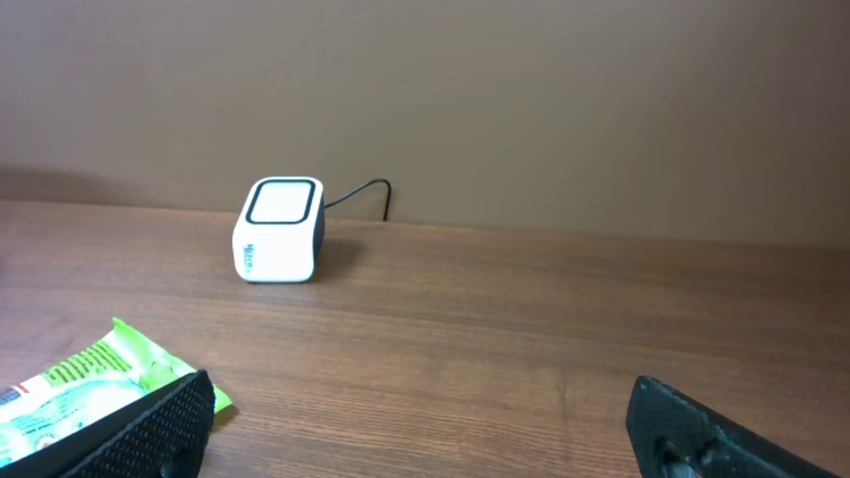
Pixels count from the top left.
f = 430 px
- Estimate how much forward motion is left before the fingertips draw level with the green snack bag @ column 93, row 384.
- 0.147 meters
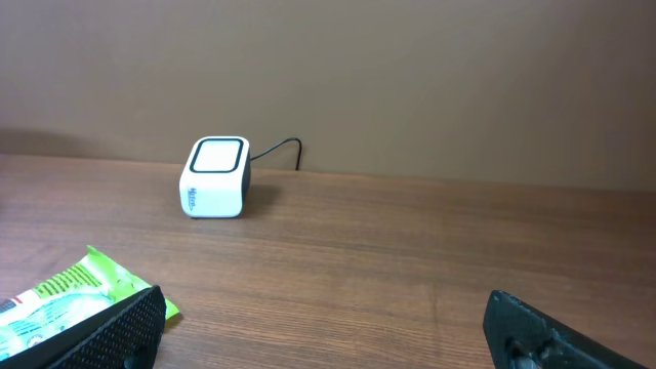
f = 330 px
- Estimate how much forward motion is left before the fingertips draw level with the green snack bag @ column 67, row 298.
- 0.142 meters
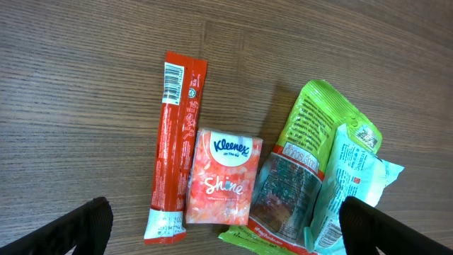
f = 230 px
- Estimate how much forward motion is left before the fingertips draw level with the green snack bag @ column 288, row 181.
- 0.094 meters
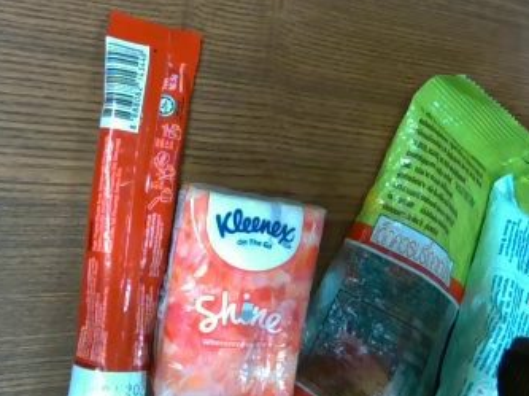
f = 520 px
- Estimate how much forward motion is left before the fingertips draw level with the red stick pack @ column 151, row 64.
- 0.116 meters
